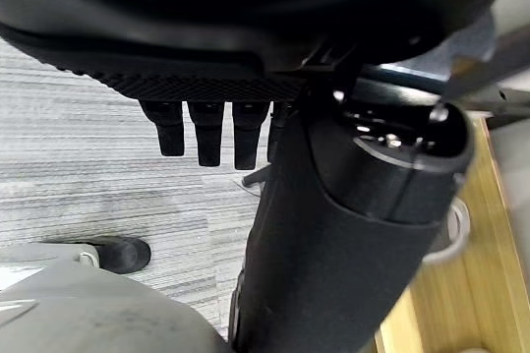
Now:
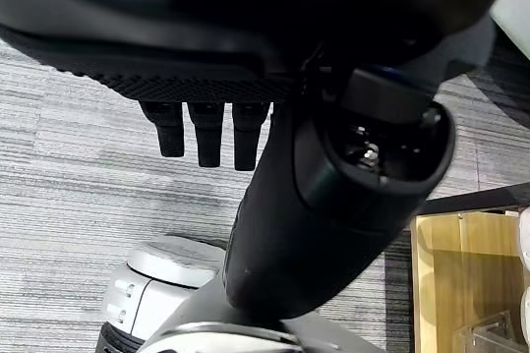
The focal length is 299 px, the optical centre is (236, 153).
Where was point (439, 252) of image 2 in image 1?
hidden
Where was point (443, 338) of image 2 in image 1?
hidden
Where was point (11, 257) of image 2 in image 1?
out of view
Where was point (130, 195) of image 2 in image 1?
out of view
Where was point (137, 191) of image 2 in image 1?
out of view
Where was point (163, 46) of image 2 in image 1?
on the gripper
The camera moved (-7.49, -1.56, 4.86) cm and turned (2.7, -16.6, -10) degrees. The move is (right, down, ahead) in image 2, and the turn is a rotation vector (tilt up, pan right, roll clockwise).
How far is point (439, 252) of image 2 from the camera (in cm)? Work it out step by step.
Same point in image 1: hidden, so can't triangulate
Estimated depth ≈ 47.8 cm
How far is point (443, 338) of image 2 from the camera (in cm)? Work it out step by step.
Same point in image 1: hidden, so can't triangulate
Estimated depth ≈ 45.9 cm
